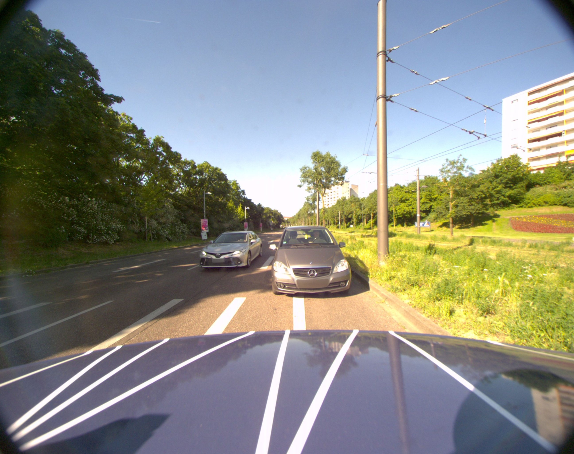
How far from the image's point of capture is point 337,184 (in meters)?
17.1

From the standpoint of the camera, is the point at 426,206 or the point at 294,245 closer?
the point at 294,245

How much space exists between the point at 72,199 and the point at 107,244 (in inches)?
175

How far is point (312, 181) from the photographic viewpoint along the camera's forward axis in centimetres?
1769

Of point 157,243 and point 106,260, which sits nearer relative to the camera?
point 106,260

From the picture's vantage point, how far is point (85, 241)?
14154mm

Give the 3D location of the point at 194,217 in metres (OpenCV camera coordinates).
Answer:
(-13.66, -1.67, 29.25)

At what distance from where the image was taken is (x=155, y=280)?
6970 millimetres

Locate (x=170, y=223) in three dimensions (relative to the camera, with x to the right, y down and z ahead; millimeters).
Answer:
(-14115, -659, 24228)

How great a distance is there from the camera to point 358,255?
25.8 feet

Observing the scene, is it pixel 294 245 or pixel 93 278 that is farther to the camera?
pixel 93 278

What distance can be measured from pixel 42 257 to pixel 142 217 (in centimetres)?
1039

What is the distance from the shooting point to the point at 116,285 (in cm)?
638

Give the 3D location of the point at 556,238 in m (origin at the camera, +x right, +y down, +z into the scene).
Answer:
(29.27, 1.02, 21.96)

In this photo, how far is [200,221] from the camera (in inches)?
1152

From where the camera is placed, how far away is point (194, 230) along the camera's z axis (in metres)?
28.0

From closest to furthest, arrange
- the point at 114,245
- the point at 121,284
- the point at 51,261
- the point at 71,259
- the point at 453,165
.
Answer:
the point at 121,284 < the point at 51,261 < the point at 71,259 < the point at 114,245 < the point at 453,165

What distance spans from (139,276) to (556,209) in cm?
5326

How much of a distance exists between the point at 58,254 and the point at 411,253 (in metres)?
19.3

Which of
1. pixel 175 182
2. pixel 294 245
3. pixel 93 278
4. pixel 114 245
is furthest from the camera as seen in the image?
pixel 175 182

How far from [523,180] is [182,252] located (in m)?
57.3

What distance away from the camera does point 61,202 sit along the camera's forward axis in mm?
14089

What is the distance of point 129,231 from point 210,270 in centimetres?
1482
